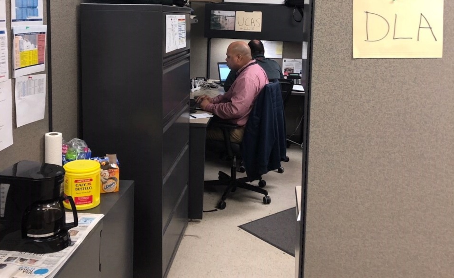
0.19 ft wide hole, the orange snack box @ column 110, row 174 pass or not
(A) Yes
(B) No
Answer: B
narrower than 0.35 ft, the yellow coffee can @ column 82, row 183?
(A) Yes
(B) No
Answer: B
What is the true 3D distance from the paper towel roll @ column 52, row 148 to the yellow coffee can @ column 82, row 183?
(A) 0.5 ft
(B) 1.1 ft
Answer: B
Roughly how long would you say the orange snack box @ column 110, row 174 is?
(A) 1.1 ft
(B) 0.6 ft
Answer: B
